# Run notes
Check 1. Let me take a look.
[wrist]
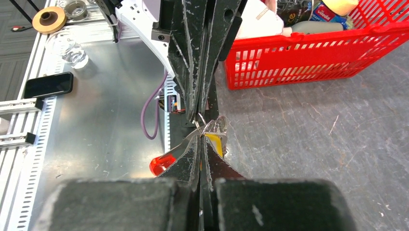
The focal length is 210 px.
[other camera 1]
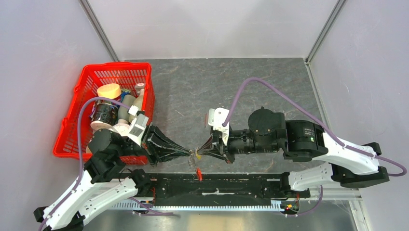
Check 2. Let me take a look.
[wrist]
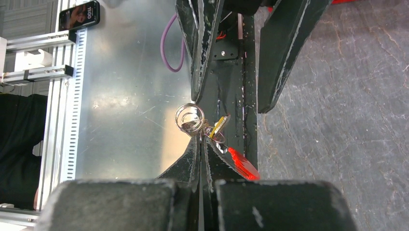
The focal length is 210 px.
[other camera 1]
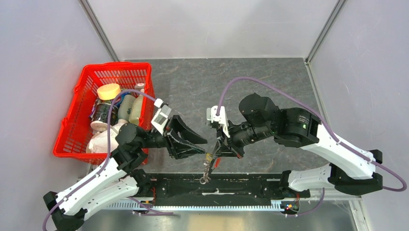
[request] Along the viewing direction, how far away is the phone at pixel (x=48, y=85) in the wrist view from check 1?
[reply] about 64.3 cm
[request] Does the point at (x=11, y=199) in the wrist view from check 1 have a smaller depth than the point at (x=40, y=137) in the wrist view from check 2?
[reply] yes
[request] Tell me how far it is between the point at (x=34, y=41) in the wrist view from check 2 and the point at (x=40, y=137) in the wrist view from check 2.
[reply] about 36.8 cm
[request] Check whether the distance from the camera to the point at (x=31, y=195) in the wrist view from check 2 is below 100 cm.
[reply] yes
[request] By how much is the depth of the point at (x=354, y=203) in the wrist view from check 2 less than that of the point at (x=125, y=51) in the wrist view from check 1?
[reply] 29.0 cm
